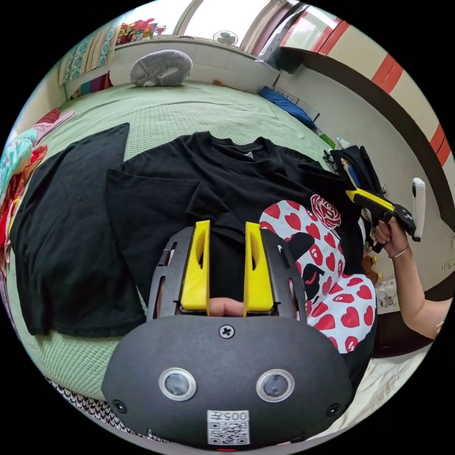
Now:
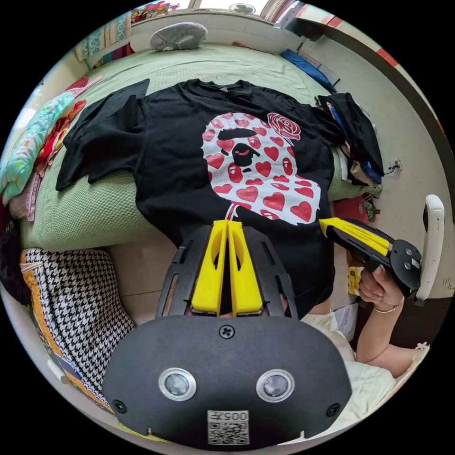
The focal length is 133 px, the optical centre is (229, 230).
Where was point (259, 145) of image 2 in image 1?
[321, 257]
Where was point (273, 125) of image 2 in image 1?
[317, 214]
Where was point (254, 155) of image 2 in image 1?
[320, 275]
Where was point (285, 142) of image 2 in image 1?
[334, 238]
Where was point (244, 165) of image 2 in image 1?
[313, 295]
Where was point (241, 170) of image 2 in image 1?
[311, 303]
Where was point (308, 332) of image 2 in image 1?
on the gripper
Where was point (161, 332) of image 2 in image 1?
on the gripper
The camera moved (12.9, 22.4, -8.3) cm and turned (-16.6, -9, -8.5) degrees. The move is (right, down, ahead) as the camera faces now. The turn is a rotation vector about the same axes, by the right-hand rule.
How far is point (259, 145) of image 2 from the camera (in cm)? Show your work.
Match in image 1: (321, 257)
Lens distortion: too large to triangulate
Depth by eye ≈ 27.8 cm
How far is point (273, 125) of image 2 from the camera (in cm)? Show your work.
Match in image 1: (317, 214)
Lens distortion: too large to triangulate
Depth by eye ≈ 30.2 cm
